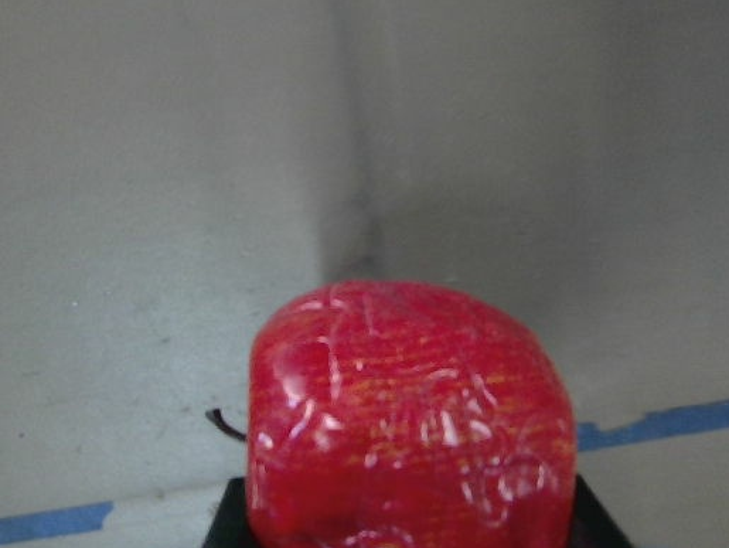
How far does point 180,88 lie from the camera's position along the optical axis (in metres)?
0.198

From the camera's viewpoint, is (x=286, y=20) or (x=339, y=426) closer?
(x=339, y=426)

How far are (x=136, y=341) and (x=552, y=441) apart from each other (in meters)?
0.138

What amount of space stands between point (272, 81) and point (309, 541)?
0.426ft

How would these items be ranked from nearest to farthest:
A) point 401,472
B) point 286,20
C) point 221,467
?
point 401,472, point 286,20, point 221,467

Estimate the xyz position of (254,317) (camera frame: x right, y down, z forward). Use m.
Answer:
(-0.036, 0.014, 0.212)

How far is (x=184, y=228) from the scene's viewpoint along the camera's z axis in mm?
206

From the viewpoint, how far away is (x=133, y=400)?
8.58 inches

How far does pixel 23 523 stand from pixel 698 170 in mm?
252

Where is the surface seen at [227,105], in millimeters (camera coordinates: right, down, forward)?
(-42, -51, 199)

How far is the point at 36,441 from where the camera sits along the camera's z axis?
0.221 metres

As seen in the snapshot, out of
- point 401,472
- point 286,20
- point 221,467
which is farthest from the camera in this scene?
point 221,467

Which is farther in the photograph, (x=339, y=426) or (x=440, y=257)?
(x=440, y=257)

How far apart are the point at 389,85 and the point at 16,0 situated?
4.47 inches

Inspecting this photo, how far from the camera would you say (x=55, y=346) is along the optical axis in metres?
0.214

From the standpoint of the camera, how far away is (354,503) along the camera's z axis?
133 mm

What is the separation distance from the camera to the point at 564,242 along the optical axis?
0.681 feet

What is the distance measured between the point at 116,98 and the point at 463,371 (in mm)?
136

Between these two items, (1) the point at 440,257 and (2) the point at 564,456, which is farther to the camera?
(1) the point at 440,257

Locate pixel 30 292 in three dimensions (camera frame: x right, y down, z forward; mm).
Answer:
(-108, 6, 210)

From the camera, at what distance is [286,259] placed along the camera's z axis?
0.684 feet

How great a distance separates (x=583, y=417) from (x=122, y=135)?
173 mm

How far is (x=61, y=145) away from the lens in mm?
201
